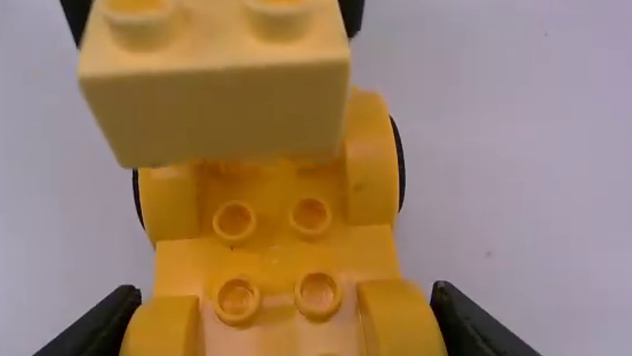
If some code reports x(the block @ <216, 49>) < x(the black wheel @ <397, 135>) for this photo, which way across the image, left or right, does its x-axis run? Right.
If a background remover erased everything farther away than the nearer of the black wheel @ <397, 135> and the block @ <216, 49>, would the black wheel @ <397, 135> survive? No.
